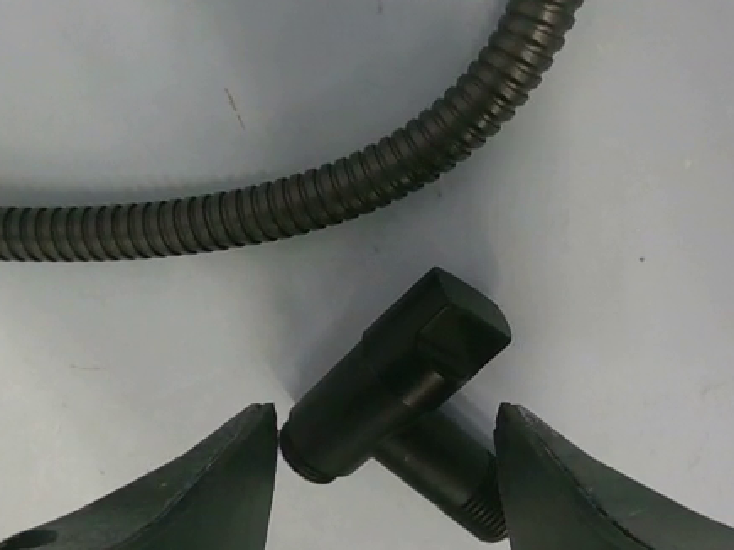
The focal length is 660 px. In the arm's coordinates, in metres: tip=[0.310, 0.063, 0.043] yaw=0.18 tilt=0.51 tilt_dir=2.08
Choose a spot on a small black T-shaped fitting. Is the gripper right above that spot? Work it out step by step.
Small black T-shaped fitting: at (400, 382)
Spot straight below the gripper: (390, 405)
Offset right in the image ≈ 0.002 m
Offset up in the image ≈ 0.007 m
Image right, in the arm's axes = (cos(yaw), sin(yaw)) = (cos(0.18), sin(0.18)) = (0.984, 0.179)
Image up, in the arm's axes = (-sin(yaw), cos(yaw)) = (-0.179, 0.984)
Move = offset right × image right + offset up × image up = 0.002 × (0.984, 0.179) + 0.007 × (-0.179, 0.984) = (0.001, 0.007) m
Target = tip + move = (0.310, 0.063) + (0.001, 0.007) = (0.311, 0.070) m
Length of the move = √(0.001² + 0.007²) = 0.007 m
Lined up (within 0.02 m)? 0.007 < 0.02, so yes
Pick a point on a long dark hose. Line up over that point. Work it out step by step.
Long dark hose: at (97, 231)
Spot straight below the gripper: (390, 405)
Offset right in the image ≈ -0.072 m
Offset up in the image ≈ 0.038 m
Image right, in the arm's axes = (cos(yaw), sin(yaw)) = (cos(0.18), sin(0.18)) = (0.984, 0.179)
Image up, in the arm's axes = (-sin(yaw), cos(yaw)) = (-0.179, 0.984)
Move = offset right × image right + offset up × image up = -0.072 × (0.984, 0.179) + 0.038 × (-0.179, 0.984) = (-0.078, 0.025) m
Target = tip + move = (0.310, 0.063) + (-0.078, 0.025) = (0.232, 0.088) m
Length of the move = √((-0.078)² + 0.025²) = 0.082 m
Lined up to begin with (within 0.02 m)? 0.082 ≥ 0.02, so no
